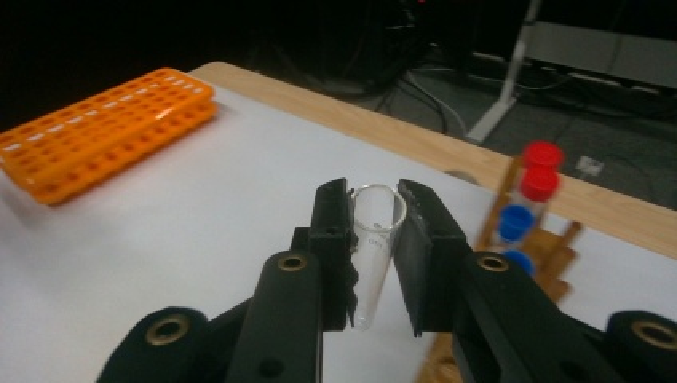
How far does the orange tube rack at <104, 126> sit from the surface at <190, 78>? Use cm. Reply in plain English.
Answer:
Estimated: 13.8 cm.
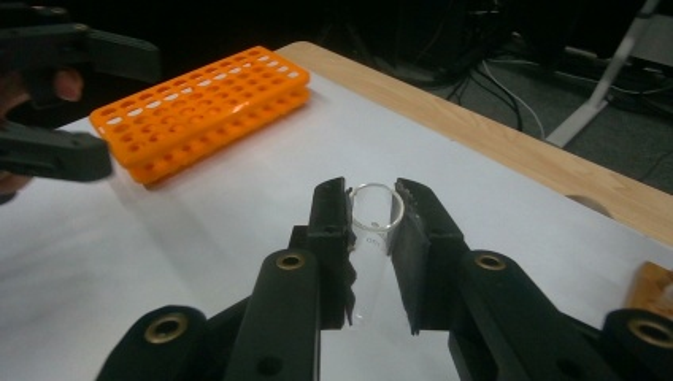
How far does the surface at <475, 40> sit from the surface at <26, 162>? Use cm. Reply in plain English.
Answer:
Estimated: 184.1 cm.
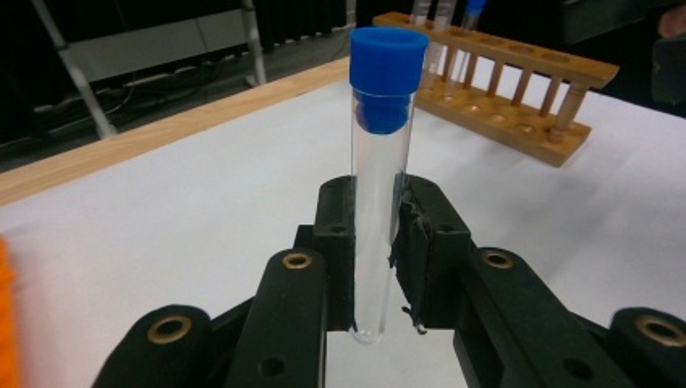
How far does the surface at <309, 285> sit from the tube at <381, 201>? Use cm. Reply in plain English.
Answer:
Estimated: 2.5 cm.
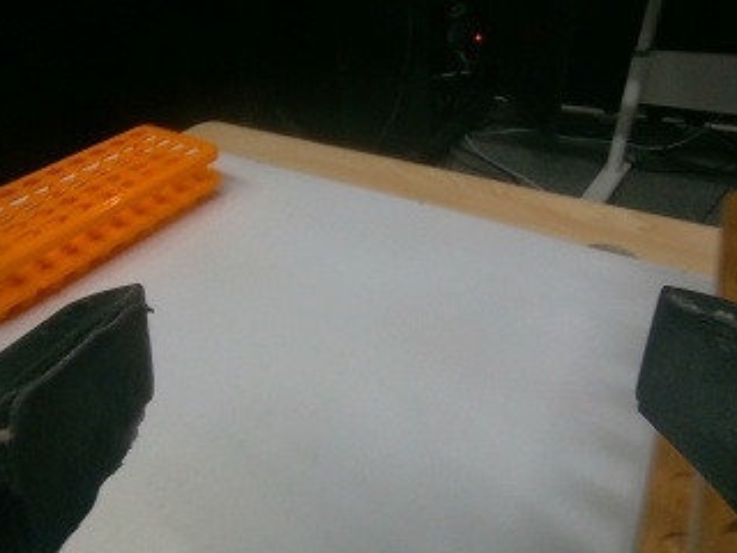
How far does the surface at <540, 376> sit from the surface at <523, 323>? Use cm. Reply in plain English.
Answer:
Estimated: 4.2 cm.
